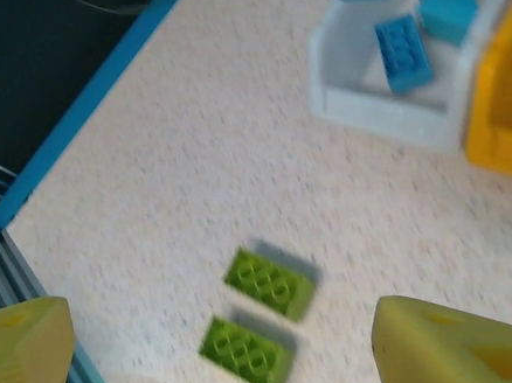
Claim one: the blue brick @ (401, 44) sits left of the green brick @ (261, 361). Claim two: the blue brick @ (401, 44) sits right of the green brick @ (261, 361). Which claim is false, the second claim or the first claim? The first claim
Would sliding the green brick @ (261, 361) a little leftward in the image bring it nearer to the blue brick @ (401, 44)? No
